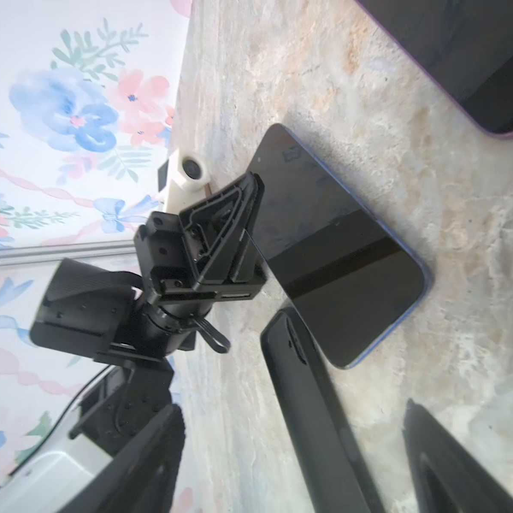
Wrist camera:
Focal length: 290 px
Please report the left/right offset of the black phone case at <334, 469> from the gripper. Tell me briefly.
Looks like 1.2 inches right.
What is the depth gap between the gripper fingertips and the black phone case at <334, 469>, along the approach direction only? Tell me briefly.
2.4 inches or so.
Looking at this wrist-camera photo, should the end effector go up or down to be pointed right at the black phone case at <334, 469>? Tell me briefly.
Down, as the camera sees it.
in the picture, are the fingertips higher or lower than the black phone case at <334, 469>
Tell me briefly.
In the picture, the fingertips appear higher than the black phone case at <334, 469>.
